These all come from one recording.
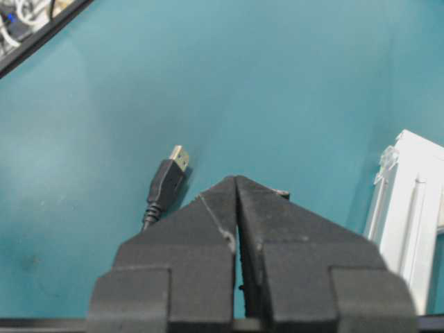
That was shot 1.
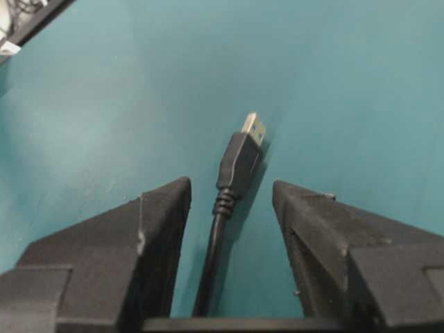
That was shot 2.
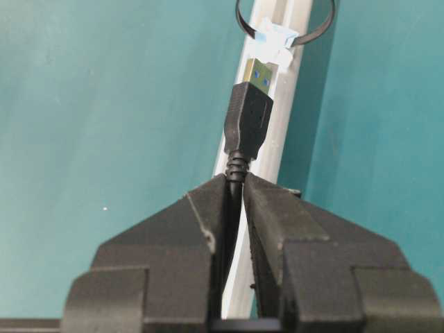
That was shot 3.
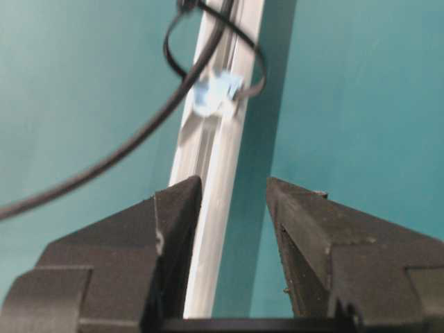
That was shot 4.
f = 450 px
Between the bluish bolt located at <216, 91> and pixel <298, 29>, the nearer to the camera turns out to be the bluish bolt located at <216, 91>.
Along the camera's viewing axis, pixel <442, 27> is 27.4 centimeters out.
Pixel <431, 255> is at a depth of 7.7 centimeters.
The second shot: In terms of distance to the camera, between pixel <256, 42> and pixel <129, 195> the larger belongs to pixel <256, 42>.
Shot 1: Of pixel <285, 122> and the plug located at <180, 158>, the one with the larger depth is pixel <285, 122>.
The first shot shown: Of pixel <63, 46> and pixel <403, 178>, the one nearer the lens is pixel <403, 178>.
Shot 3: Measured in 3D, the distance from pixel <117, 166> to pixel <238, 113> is 10.0 centimeters.
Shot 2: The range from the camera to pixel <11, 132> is 19.8 centimeters.
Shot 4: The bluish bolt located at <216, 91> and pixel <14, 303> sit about 15.6 centimeters from each other.
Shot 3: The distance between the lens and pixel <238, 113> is 15.8 centimeters.
